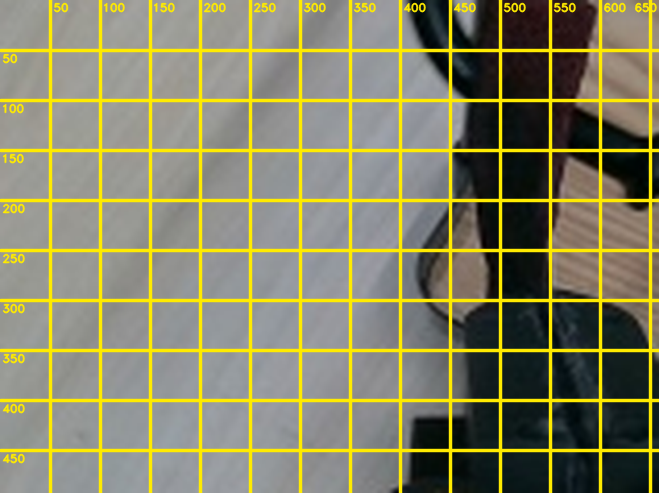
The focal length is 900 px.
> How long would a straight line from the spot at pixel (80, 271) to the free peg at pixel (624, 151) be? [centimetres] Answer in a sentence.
Going straight from the spot at pixel (80, 271) to the free peg at pixel (624, 151) covers 26.3 cm.
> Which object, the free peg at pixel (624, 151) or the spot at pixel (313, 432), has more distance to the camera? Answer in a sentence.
Of the pair the free peg at pixel (624, 151) and the spot at pixel (313, 432), the one farther out is the spot at pixel (313, 432).
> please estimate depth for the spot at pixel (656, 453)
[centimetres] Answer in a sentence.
The depth of the spot at pixel (656, 453) is 7.5 cm.
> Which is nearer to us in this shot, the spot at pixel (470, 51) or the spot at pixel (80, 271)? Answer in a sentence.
Of the spot at pixel (470, 51) and the spot at pixel (80, 271), the lower depth value goes to the spot at pixel (470, 51).
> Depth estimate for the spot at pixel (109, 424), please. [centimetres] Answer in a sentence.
Along the camera's viewing axis, the spot at pixel (109, 424) is 33.0 cm out.
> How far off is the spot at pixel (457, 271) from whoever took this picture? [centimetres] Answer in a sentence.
The spot at pixel (457, 271) sits 31.7 cm from the camera.
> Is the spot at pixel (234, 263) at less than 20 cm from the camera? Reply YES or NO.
NO.
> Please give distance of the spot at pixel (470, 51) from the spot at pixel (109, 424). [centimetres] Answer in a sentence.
The estimated distance from the spot at pixel (109, 424) to the spot at pixel (470, 51) is 23.0 cm.
